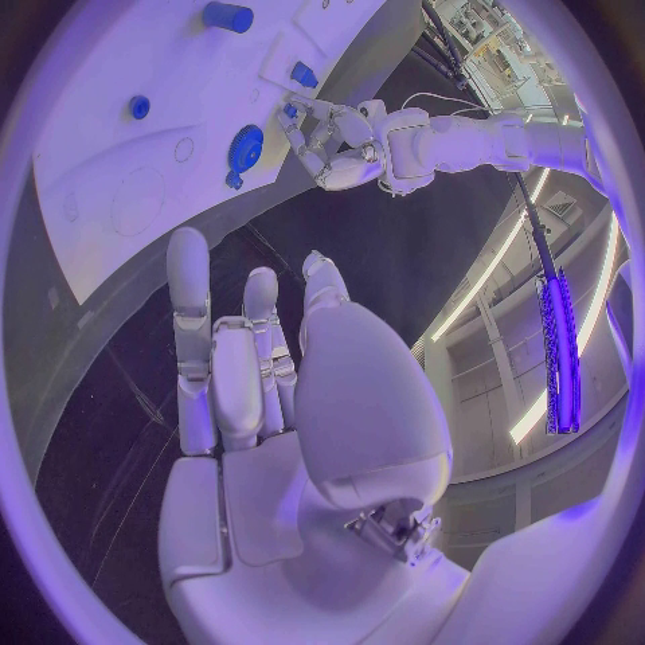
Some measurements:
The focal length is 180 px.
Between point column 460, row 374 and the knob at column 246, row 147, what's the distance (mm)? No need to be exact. 3090 millimeters
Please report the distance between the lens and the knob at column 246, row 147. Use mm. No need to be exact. 194 millimeters
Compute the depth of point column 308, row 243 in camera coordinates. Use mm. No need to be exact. 973 millimeters
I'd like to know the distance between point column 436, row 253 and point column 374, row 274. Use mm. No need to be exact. 365 millimeters
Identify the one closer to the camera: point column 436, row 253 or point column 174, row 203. Point column 174, row 203
